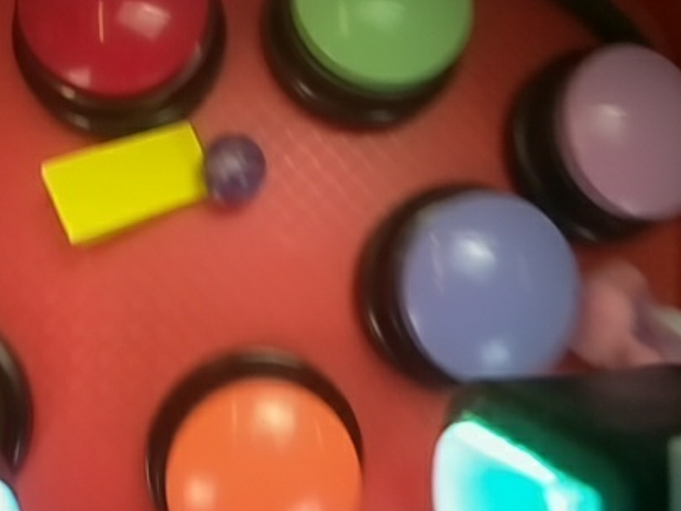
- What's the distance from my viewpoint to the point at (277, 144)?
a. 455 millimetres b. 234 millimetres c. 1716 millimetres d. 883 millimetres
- b
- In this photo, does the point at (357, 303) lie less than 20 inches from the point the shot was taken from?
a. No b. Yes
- b
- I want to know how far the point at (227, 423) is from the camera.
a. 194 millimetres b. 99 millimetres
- a
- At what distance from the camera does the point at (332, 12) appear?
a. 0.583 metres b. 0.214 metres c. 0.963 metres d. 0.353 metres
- b
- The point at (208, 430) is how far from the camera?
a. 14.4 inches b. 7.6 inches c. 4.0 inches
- b
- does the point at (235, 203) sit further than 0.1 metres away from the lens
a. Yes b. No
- a
